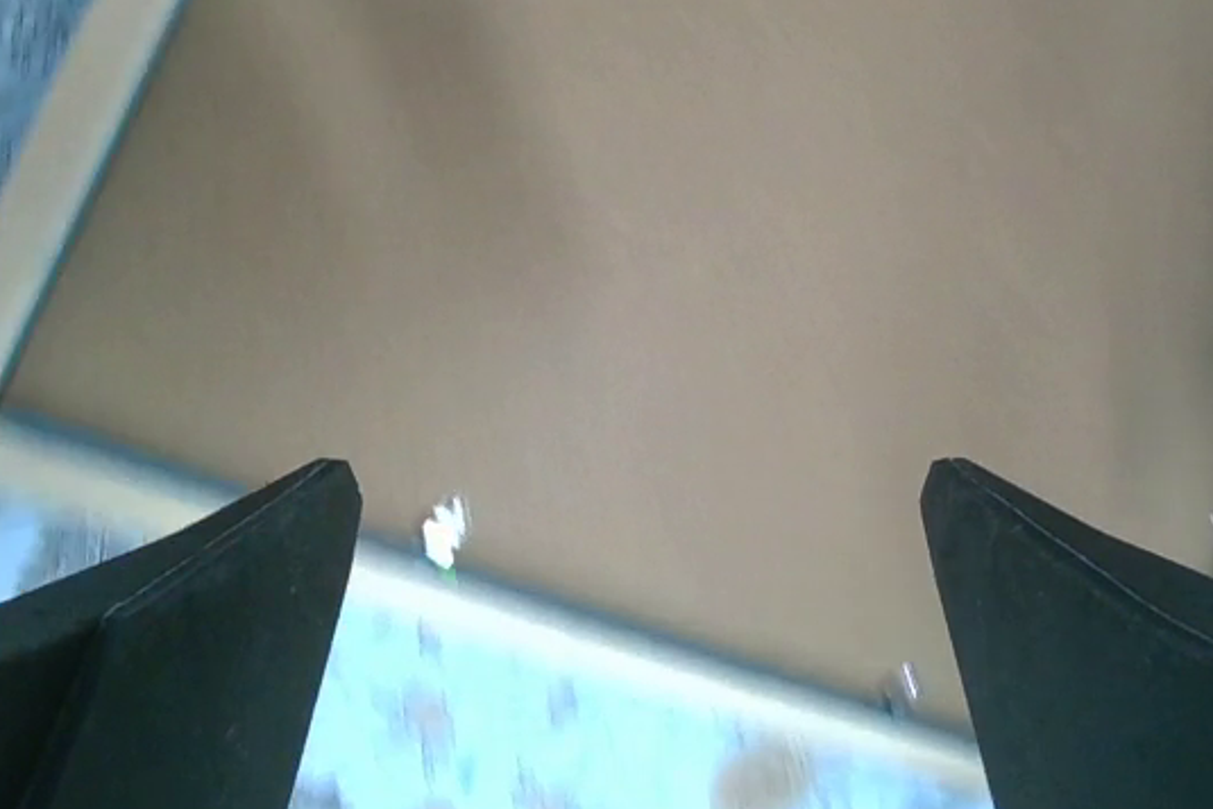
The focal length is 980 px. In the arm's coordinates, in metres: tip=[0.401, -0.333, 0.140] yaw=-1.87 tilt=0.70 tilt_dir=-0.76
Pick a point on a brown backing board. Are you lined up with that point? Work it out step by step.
Brown backing board: pixel (772, 143)
Going straight down, the gripper lands at: (482, 299)
Gap right in the picture: about 0.086 m
Gap up in the picture: about 0.041 m
Picture right, in the arm's axes = (cos(yaw), sin(yaw)) = (cos(-1.87), sin(-1.87)) = (-0.295, -0.956)
Picture up, in the arm's axes = (-sin(yaw), cos(yaw)) = (0.956, -0.295)
Move = gap right * picture right + gap up * picture up = 0.086 * (-0.295, -0.956) + 0.041 * (0.956, -0.295) = (0.014, -0.094) m
Target = tip + move = (0.401, -0.333) + (0.014, -0.094) = (0.415, -0.427) m
Distance to move = sqrt(0.014^2 + (-0.094)^2) = 0.095 m
Lined up (within 0.02 m)? 0.095 >= 0.02, so no
